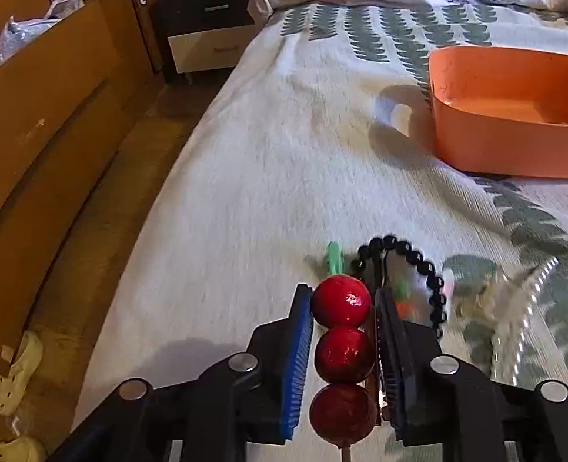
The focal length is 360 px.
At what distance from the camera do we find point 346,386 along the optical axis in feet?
0.311

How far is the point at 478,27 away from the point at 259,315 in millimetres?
556

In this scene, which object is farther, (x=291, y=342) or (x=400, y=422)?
(x=291, y=342)

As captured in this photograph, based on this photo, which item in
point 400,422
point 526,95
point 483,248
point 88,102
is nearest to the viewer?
point 400,422

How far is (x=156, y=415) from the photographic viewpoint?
2.65 inches

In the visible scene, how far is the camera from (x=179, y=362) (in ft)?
0.685

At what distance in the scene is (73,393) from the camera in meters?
0.639

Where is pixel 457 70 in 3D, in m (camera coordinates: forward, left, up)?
(0.317, -0.175, 0.165)

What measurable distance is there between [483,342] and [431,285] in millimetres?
55

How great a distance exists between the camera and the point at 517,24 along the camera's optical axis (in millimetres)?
456

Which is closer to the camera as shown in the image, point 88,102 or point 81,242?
point 88,102

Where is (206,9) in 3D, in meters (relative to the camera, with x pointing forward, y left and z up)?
(1.113, 0.308, 0.778)

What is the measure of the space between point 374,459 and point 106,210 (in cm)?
100.2

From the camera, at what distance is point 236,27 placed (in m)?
1.150

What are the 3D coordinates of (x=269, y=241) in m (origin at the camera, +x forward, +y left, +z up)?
(0.254, 0.011, -0.007)

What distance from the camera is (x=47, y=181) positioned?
28.10 inches

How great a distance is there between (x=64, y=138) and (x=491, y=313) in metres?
0.905

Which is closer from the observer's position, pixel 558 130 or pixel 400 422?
pixel 400 422

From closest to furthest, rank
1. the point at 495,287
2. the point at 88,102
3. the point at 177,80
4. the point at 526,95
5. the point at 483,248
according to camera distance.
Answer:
the point at 495,287 → the point at 483,248 → the point at 526,95 → the point at 88,102 → the point at 177,80

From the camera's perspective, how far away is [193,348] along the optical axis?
8.40 inches

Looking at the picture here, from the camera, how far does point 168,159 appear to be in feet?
3.553

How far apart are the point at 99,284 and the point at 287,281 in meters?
0.751

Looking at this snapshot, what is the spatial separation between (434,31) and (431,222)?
0.400 meters
